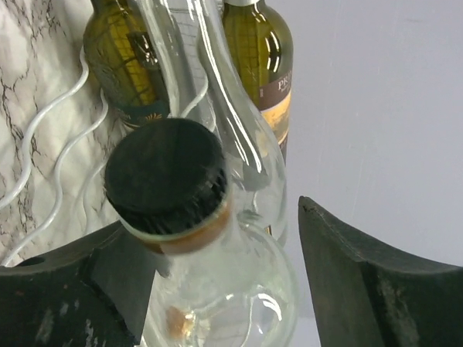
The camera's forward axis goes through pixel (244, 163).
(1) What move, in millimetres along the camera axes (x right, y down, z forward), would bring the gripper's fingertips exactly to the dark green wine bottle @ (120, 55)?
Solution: [-89, -103, 83]
